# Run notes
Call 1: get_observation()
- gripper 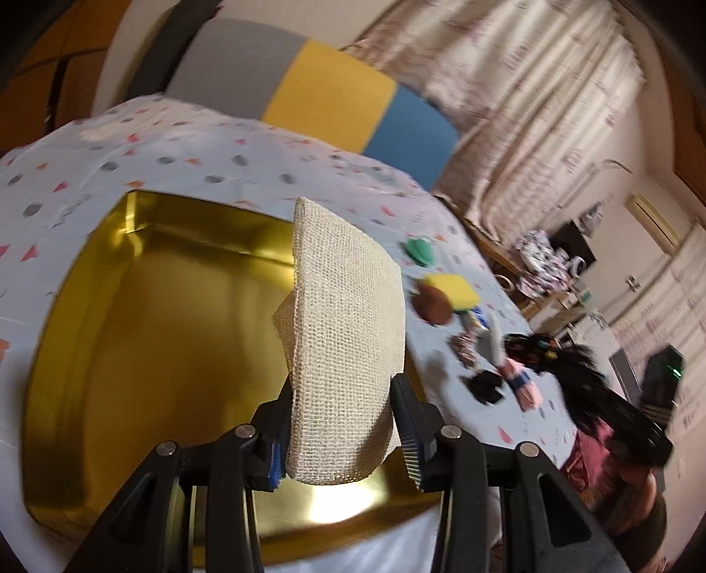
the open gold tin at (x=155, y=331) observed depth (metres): 0.18
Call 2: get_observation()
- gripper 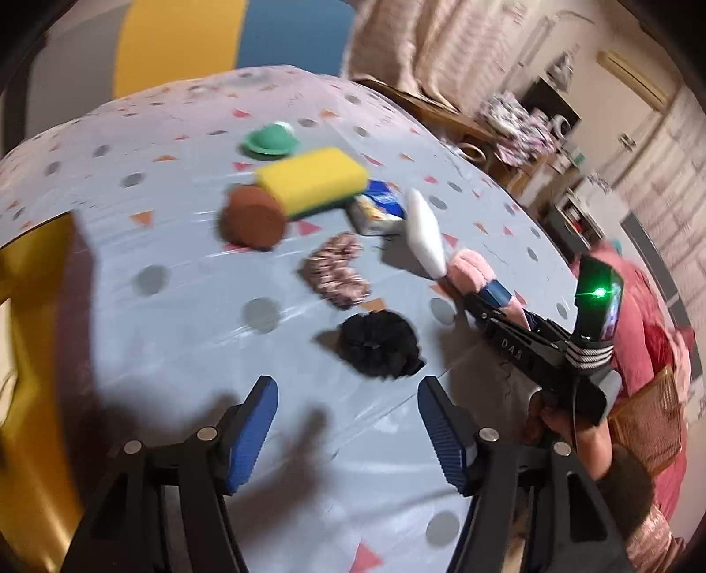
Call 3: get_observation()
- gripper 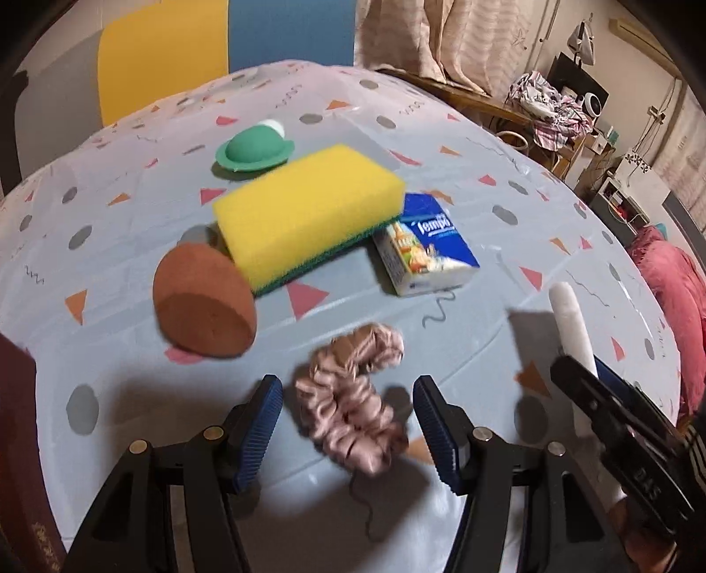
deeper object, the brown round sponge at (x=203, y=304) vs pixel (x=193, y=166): pixel (x=193, y=166)
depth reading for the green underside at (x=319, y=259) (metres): 0.15
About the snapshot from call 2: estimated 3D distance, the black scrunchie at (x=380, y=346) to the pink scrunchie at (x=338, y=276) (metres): 0.07
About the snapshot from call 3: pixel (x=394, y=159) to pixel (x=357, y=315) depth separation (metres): 0.10
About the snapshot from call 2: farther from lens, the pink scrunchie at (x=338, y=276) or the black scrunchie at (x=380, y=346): pink scrunchie
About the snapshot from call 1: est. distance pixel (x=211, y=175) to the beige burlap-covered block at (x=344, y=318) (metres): 0.39
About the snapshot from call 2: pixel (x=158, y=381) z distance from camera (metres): 0.14
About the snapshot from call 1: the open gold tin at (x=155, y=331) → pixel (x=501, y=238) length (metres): 1.76
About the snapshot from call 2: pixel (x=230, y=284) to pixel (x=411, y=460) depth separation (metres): 0.03
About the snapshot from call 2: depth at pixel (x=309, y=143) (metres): 0.36
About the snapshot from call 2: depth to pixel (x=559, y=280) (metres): 0.41
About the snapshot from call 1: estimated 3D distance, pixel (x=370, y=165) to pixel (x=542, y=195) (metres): 1.29
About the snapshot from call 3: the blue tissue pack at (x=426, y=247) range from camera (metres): 0.15
